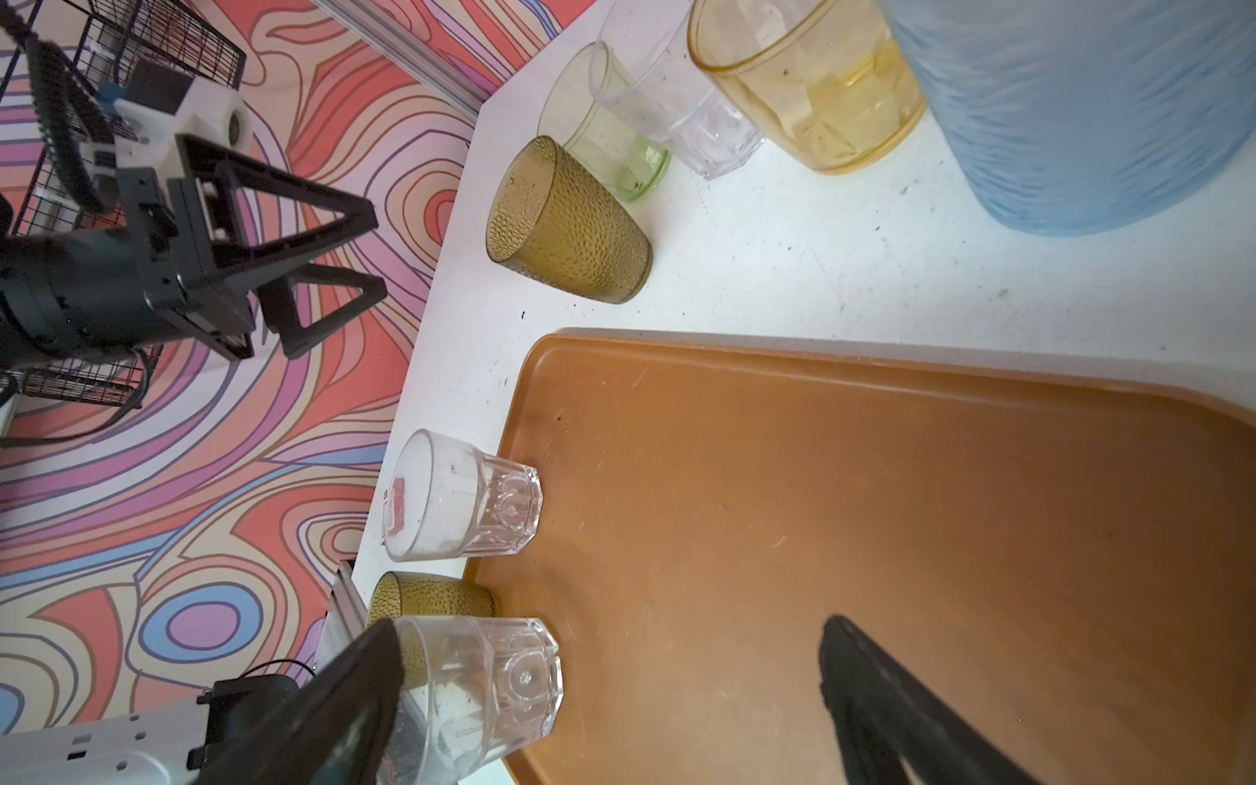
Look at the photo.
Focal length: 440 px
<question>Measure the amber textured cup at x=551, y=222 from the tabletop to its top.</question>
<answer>about 0.098 meters</answer>
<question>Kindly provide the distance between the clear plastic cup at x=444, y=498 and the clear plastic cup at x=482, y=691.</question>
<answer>about 0.103 meters</answer>
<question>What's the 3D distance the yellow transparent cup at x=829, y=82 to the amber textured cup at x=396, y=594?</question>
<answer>about 0.355 meters</answer>
